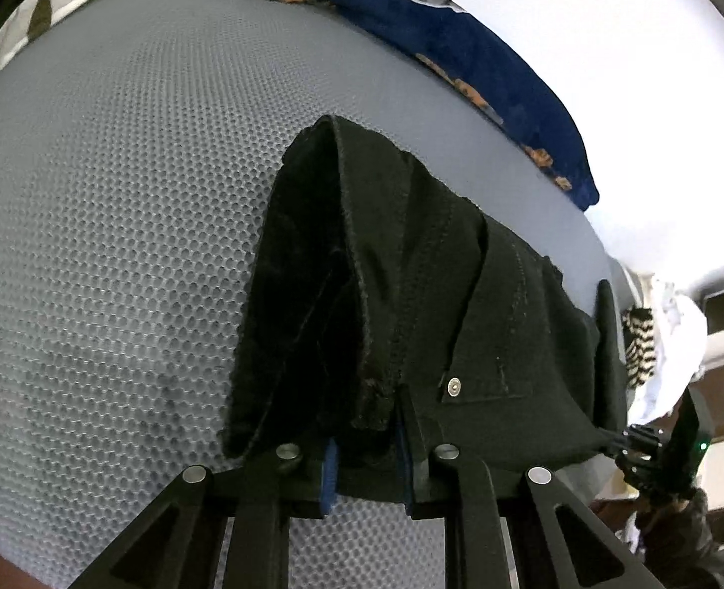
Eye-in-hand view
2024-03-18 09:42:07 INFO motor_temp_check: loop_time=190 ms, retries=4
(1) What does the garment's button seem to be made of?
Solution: It seems to be made of metal.
(2) Which has more distance from the camera: the point at (x=414, y=273) or the surface at (x=176, y=289)? Answer in a sentence.
Solution: Given the surface at (x=176, y=289) and the point at (x=414, y=273), the farther one from the lens is the point at (x=414, y=273).
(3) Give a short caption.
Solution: Robot grippers handling dark clothing
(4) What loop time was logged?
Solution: The logged loop time was 190 ms.
(5) How far is the surface at (x=226, y=253) from me, looking through this camera? Answer in a sentence.
Solution: The distance between the lens and the surface at (x=226, y=253) is 14.9 centimetres.
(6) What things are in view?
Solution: A black garment, a grey textured surface, a navy patterned cloth, a striped item, some white fabric and black gripper parts are in view.
